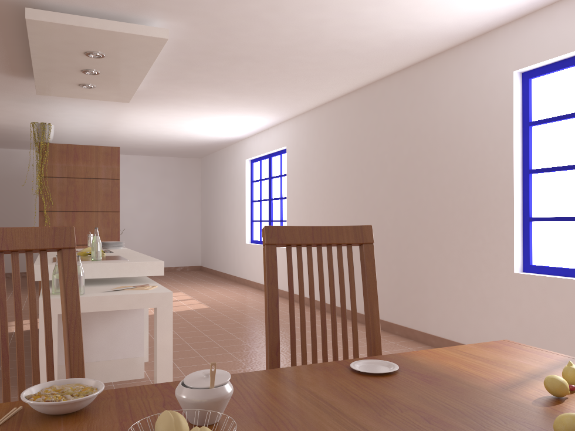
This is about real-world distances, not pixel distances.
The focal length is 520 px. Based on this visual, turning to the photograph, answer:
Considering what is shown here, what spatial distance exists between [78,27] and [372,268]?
9.48ft

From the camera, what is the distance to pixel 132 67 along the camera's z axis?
4.33 m

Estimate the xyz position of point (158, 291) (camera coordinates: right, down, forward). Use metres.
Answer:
(-0.80, 0.47, 3.21)

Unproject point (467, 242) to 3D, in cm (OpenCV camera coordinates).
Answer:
(142, 21, 410)

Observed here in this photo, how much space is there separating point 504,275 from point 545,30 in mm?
1703

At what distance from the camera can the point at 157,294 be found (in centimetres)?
314

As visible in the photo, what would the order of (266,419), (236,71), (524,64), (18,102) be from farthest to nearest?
1. (18,102)
2. (236,71)
3. (524,64)
4. (266,419)

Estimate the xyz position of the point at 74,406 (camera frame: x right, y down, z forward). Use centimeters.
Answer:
(-36, 32, 87)

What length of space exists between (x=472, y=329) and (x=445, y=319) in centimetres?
31

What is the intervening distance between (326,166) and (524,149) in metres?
2.82

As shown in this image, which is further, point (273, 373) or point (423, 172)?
point (423, 172)

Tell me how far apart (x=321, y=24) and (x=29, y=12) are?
1935mm

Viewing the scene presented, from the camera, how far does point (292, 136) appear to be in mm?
7153

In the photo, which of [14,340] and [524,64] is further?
[14,340]

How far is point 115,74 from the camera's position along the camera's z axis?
4534 millimetres

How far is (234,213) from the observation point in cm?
943

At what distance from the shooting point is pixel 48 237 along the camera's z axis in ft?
4.10

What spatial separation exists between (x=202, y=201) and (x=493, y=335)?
333 inches

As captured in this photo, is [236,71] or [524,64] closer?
[524,64]

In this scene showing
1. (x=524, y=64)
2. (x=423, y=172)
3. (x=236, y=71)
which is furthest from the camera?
(x=236, y=71)

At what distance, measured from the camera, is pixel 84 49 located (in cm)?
389

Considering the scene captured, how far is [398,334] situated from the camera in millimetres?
4901

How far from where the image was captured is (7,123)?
7.51 m
